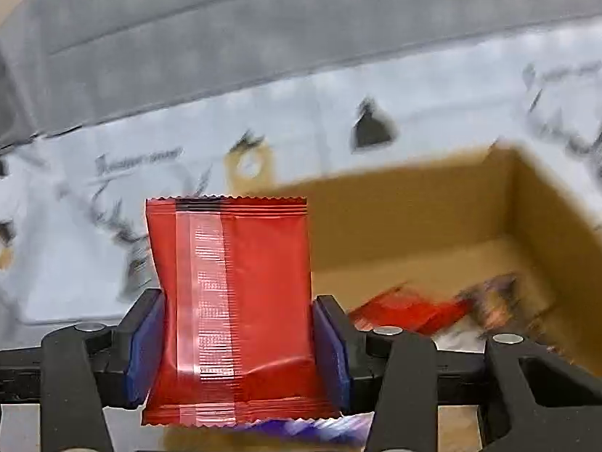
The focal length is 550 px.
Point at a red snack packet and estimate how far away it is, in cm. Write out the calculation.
Position in the image: (230, 259)
Opposite edges: (239, 198), (239, 424)
Size in the image = 424 - 198 = 226 px
Real size ≈ 5.2 cm
Depth = focal length × real size / size in the image = 550 × 5.2 / 226 = 12.7 cm
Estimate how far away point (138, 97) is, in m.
0.775
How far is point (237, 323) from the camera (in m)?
0.120
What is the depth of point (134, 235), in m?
0.721
